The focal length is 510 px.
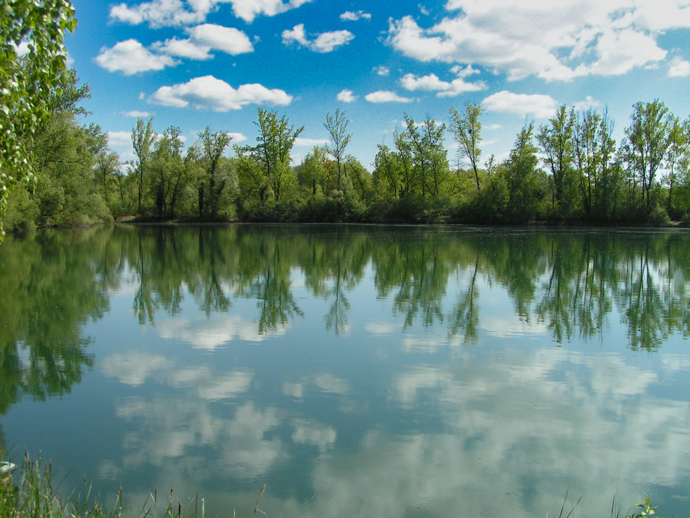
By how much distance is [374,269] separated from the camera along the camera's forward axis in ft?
66.2

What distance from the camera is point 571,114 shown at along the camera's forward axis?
2474 inches

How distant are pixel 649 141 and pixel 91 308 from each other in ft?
214

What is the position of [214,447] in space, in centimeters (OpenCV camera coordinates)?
(-137, 198, 541)

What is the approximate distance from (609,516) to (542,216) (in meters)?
63.7

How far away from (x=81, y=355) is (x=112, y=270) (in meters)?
12.2

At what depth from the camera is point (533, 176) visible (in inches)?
2435

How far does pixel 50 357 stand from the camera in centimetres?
864

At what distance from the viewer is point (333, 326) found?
35.4 feet

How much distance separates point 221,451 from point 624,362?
6728 mm

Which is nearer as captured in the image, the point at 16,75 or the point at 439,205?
the point at 16,75

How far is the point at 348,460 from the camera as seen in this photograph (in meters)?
5.15

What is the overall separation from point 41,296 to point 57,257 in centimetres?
1062

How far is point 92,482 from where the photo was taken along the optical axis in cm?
476

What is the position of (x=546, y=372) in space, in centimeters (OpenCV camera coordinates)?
(309, 174, 790)

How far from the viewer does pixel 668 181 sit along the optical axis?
61.3 m

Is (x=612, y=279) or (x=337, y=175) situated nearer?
(x=612, y=279)

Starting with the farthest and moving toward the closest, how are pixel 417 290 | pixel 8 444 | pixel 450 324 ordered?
pixel 417 290, pixel 450 324, pixel 8 444

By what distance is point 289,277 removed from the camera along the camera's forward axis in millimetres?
17891

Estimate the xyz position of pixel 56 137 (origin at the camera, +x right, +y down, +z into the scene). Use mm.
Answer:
(-22742, -9531, 40531)

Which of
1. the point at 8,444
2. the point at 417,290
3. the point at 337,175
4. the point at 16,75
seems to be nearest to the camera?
the point at 16,75

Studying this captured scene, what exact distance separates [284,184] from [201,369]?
67.4 meters

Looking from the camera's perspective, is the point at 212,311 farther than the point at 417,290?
No
